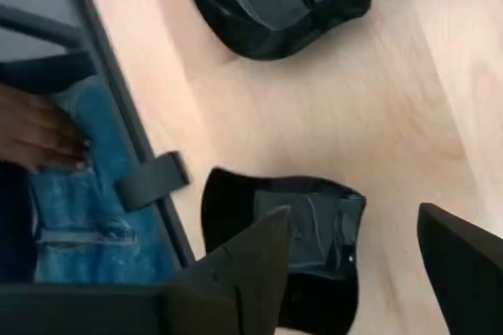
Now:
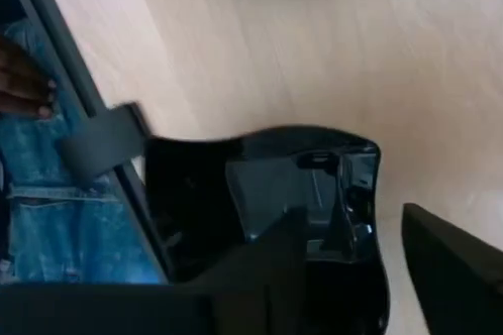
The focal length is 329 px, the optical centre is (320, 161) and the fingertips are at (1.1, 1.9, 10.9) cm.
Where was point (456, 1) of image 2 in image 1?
[388, 82]
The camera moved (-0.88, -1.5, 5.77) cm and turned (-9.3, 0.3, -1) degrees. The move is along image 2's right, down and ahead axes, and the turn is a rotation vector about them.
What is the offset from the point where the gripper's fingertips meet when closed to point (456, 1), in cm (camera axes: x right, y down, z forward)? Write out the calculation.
Match in image 1: (388, 82)
Lens distortion: small
With the camera's turn undone = (388, 82) rotated by (9.3, -0.3, 1) degrees = (392, 24)
Disparity in x = 392 − 456 = -64 px
Pixels from centre = 392 − 320 = 72 px
Depth = (focal length × move right − pixels from centre × move ahead) ÷ disparity = (329 × (-0.88) − 72 × 5.77) ÷ (-64) = (-289.52 − 415.44) ÷ (-64) = -704.96 ÷ (-64) = 11.0 cm
Right of the camera = (x − centre x) × depth ÷ focal length = (456 − 320) × 11.0 ÷ 329 = 4.5 cm
Down from the camera = (y − centre y) × depth ÷ focal length = (1 − 161) × 11.0 ÷ 329 = -5.3 cm
From the fingertips = (right, down, depth) − fingertips = (4.5, -5.3, 11.0) − (1.1, 1.9, 10.9) = (3.4, -7.2, 0.1) cm
Between the fingers? no
